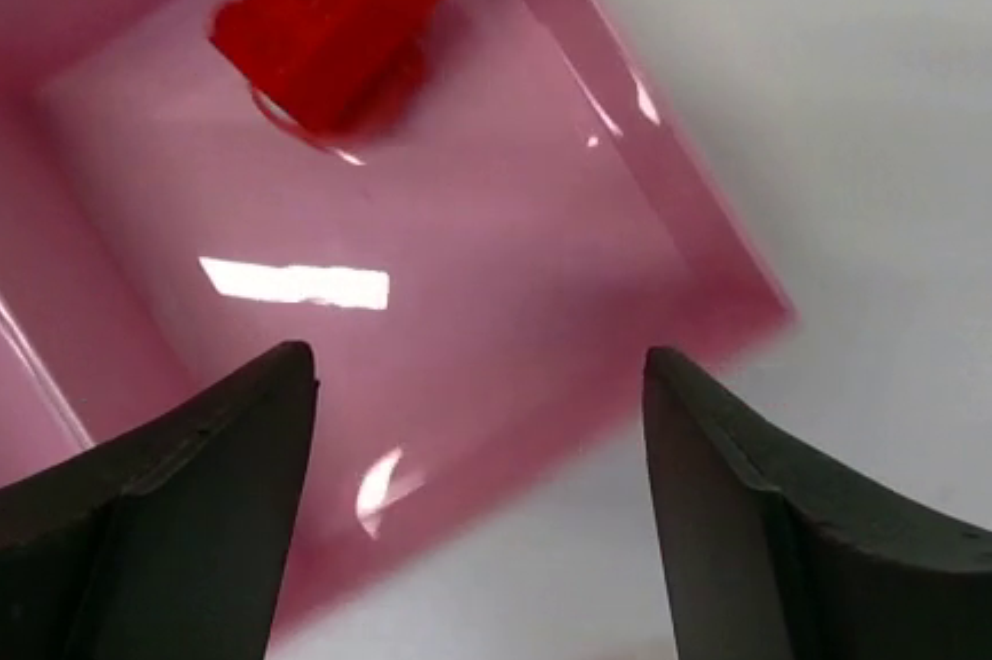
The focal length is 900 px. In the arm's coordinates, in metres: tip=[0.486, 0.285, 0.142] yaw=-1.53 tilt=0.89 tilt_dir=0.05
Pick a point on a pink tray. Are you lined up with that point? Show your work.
Pink tray: pixel (40, 221)
Going straight down, the gripper lands at: (496, 322)
Error right in the image ≈ -0.115 m
Error up in the image ≈ 0.027 m
Image right, in the arm's axes = (cos(yaw), sin(yaw)) = (cos(-1.53), sin(-1.53)) = (0.041, -0.999)
Image up, in the arm's axes = (-sin(yaw), cos(yaw)) = (0.999, 0.041)
Move = error right × image right + error up × image up = -0.115 × (0.041, -0.999) + 0.027 × (0.999, 0.041) = (0.022, 0.116) m
Goal = tip + move = (0.486, 0.285) + (0.022, 0.116) = (0.508, 0.401) m
Distance to move = √(0.022² + 0.116²) = 0.118 m
Lined up (within 0.02 m)? 0.118 ≥ 0.02, so no
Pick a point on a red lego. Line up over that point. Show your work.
Red lego: pixel (331, 17)
Going straight down, the gripper lands at: (496, 322)
Error right in the image ≈ -0.038 m
Error up in the image ≈ 0.075 m
Image right, in the arm's axes = (cos(yaw), sin(yaw)) = (cos(-1.53), sin(-1.53)) = (0.041, -0.999)
Image up, in the arm's axes = (-sin(yaw), cos(yaw)) = (0.999, 0.041)
Move = error right × image right + error up × image up = -0.038 × (0.041, -0.999) + 0.075 × (0.999, 0.041) = (0.073, 0.041) m
Goal = tip + move = (0.486, 0.285) + (0.073, 0.041) = (0.559, 0.326) m
Distance to move = √(0.073² + 0.041²) = 0.084 m
Lined up before moving (within 0.02 m)? 0.084 ≥ 0.02, so no
